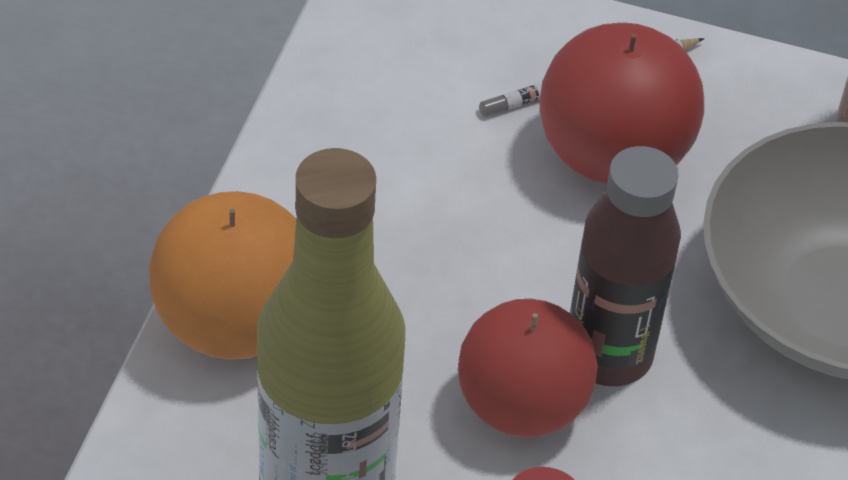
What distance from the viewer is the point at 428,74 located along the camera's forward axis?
3.772 feet

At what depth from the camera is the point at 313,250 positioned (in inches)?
31.66

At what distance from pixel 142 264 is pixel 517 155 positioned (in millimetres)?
863

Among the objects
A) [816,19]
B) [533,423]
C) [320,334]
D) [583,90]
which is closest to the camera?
[320,334]

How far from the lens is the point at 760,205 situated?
1.075 m

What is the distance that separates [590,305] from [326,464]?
16.7 cm

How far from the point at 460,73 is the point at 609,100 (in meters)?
0.126

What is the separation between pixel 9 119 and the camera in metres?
2.026

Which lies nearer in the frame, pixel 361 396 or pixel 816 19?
pixel 361 396

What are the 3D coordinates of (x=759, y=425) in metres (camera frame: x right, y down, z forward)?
(0.159, 0.088, 1.013)

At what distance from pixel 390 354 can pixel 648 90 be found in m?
0.263

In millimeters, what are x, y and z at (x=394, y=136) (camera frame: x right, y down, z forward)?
(-15, -54, 1119)

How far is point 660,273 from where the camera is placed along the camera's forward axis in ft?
3.160

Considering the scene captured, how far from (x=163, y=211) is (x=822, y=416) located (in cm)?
104.3

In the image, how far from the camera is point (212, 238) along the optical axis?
976mm

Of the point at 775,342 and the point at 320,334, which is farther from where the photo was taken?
the point at 775,342

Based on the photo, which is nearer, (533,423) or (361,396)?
(361,396)

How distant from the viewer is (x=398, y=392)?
0.879 meters

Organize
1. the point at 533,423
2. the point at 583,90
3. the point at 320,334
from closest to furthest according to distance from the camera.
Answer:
the point at 320,334 < the point at 533,423 < the point at 583,90

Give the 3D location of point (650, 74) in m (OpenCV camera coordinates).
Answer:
(0.111, -0.081, 1.053)

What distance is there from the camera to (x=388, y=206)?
108.8 cm

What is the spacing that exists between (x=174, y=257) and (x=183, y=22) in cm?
117.0

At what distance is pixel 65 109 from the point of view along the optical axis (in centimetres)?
203.7
